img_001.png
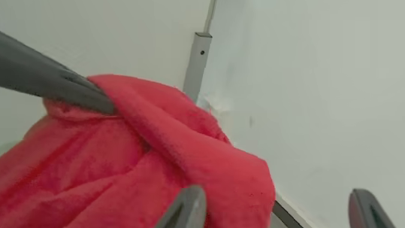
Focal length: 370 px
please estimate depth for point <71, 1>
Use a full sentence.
The distance between the lens and point <71, 1> is 68.8 cm.
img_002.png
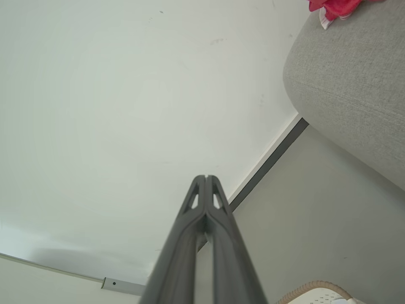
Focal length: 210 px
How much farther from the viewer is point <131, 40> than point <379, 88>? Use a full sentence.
The camera's distance to point <131, 40> is greater than its distance to point <379, 88> by 38.5 cm.
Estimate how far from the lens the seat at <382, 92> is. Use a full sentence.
The distance from the camera to the seat at <382, 92> is 20.5 cm.
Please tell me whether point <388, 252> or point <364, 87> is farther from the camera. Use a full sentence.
When point <388, 252> and point <364, 87> are compared by camera distance, the farther is point <388, 252>.
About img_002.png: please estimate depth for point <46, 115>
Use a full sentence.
Seen from the camera, point <46, 115> lies at a depth of 66.2 cm.
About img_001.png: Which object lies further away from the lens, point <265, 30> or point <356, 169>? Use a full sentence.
Checking point <265, 30> against point <356, 169>, the farther from the camera turns out to be point <265, 30>.
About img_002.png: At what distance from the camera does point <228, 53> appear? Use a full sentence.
Relative to the camera, point <228, 53> sits at a depth of 62.8 cm.
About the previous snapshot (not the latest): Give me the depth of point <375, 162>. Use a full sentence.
The camera sees point <375, 162> at a depth of 59.4 cm.
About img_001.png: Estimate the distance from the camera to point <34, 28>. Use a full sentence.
The depth at point <34, 28> is 67.2 cm.
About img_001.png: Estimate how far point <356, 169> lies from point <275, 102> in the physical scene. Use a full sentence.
A string stretched from point <275, 102> to point <356, 169> would measure 23.8 cm.
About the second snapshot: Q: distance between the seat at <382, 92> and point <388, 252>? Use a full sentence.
A string stretched from the seat at <382, 92> to point <388, 252> would measure 37.0 cm.
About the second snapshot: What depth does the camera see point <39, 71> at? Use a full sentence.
Point <39, 71> lies at roughly 60.4 cm from the camera.
